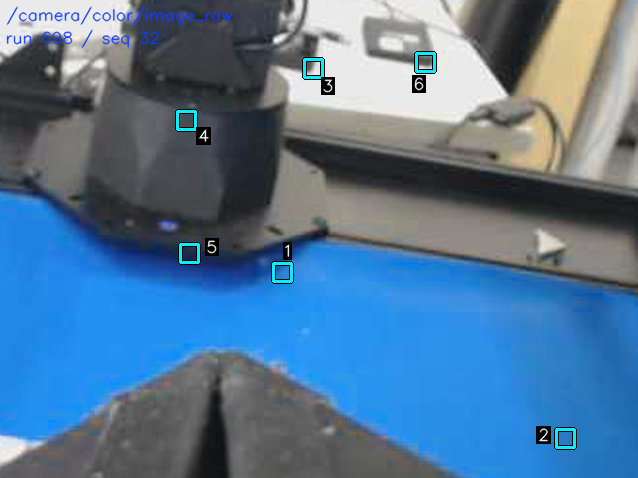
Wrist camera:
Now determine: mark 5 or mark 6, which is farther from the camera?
mark 6
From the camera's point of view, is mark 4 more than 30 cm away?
Yes.
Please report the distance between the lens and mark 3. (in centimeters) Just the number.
120.4
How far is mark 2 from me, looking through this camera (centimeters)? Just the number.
70.0
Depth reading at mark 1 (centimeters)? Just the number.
79.8
